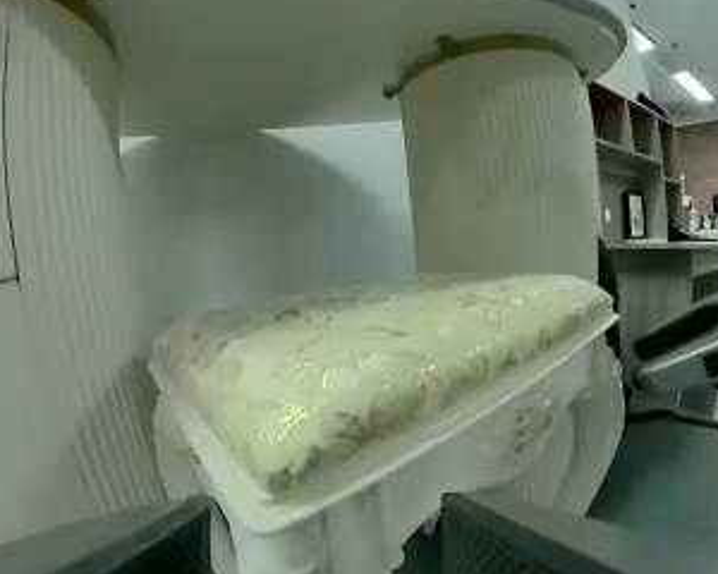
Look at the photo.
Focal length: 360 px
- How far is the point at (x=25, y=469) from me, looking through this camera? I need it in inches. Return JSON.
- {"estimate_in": 6.7}
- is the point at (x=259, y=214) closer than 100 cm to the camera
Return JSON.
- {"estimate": true}
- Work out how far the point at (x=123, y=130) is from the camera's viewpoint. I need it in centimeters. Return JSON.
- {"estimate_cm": 52.6}
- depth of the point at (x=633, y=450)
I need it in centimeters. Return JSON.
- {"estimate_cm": 61.8}
